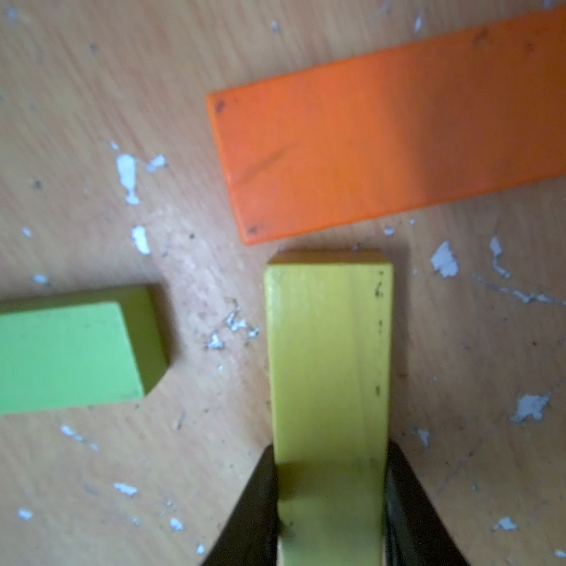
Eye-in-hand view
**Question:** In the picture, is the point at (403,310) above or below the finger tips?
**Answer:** above

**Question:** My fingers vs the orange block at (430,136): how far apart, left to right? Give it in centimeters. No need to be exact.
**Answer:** right 2cm

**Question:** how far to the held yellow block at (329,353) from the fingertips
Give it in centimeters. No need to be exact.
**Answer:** 4cm

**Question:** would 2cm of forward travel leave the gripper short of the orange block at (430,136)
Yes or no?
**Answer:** no

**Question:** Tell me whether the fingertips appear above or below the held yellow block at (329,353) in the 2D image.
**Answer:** below

